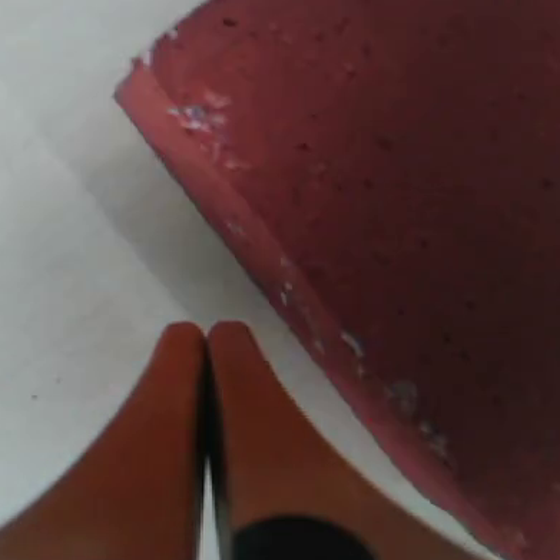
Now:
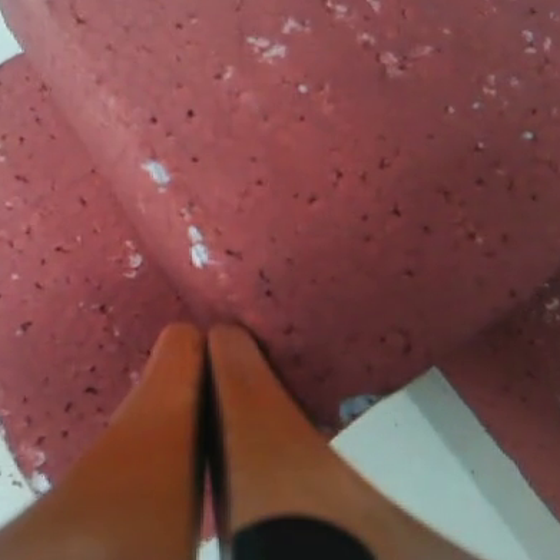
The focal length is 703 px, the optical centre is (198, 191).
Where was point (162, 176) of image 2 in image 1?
moved
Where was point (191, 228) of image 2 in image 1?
moved
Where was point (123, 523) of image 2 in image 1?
on the gripper
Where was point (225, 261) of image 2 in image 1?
moved
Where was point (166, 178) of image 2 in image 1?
moved
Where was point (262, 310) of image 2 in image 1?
moved
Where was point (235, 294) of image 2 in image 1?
moved
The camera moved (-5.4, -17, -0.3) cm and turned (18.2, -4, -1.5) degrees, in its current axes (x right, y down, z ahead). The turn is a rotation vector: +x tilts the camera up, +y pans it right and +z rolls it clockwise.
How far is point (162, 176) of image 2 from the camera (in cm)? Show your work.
Same point in image 1: it moved, so can't triangulate
Depth ≈ 11.8 cm
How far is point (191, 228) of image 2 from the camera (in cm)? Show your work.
Same point in image 1: it moved, so can't triangulate
Depth ≈ 11.5 cm
